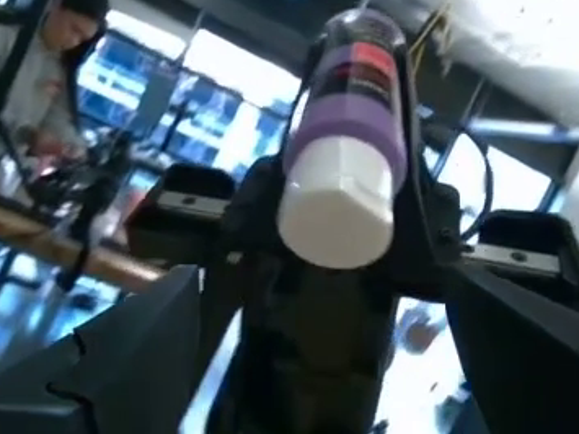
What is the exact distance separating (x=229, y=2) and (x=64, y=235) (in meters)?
3.21

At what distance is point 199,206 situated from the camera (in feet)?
0.79

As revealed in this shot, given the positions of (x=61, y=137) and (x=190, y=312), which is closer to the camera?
(x=190, y=312)

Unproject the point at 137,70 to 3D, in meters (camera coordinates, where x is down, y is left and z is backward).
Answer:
(-1.040, 1.079, -3.740)

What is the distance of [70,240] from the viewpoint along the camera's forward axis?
59.20 inches

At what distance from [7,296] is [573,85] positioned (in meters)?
4.26

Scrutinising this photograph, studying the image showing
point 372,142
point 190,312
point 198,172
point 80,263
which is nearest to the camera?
point 190,312

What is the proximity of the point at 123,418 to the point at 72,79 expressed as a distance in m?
1.83

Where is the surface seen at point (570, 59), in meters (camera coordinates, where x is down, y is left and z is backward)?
(-1.178, -2.099, -3.928)

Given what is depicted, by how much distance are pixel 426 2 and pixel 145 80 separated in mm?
2202

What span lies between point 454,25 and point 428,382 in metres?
2.94

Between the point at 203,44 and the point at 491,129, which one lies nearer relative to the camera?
the point at 203,44

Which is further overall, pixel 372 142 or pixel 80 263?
pixel 80 263

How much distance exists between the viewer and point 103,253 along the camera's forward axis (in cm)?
156.2

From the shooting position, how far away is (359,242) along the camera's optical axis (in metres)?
0.13

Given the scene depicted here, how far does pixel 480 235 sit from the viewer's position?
244mm

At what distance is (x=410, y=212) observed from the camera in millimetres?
187

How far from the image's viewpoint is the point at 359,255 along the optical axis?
5.27 inches

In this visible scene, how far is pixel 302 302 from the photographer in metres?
0.23

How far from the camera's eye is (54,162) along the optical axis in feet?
4.90

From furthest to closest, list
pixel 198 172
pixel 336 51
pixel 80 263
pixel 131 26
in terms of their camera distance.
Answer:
pixel 131 26 → pixel 80 263 → pixel 198 172 → pixel 336 51

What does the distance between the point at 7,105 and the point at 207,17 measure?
9.524 feet

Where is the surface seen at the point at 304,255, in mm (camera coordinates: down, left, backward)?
(10, -4, -137)
